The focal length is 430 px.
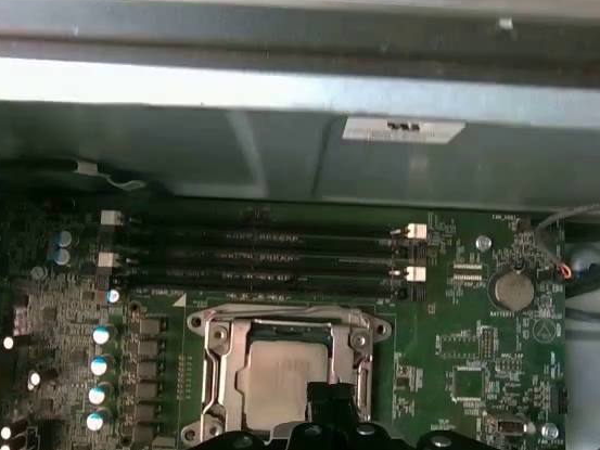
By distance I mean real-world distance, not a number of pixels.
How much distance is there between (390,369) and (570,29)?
17.6cm

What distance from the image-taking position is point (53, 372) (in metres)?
0.21

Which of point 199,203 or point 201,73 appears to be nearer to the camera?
point 201,73

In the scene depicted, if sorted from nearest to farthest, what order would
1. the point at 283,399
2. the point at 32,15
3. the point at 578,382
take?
the point at 32,15 < the point at 283,399 < the point at 578,382

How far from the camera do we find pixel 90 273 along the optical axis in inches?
8.59

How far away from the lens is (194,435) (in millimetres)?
209

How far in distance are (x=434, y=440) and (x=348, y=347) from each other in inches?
4.15

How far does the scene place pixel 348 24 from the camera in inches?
3.00

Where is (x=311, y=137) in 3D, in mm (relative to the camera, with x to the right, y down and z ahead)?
(4, -26, 130)

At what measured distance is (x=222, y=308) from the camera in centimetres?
21.6

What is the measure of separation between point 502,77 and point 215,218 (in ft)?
0.55

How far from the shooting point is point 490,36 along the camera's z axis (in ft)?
0.25

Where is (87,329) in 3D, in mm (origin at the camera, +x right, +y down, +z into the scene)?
(-107, 53, 215)

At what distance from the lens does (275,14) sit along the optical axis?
0.08m

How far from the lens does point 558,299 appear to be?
0.725 ft

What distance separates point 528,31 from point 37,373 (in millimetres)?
233

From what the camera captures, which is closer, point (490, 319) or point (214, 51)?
point (214, 51)

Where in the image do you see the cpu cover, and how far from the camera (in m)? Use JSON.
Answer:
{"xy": [360, 331], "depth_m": 0.212}
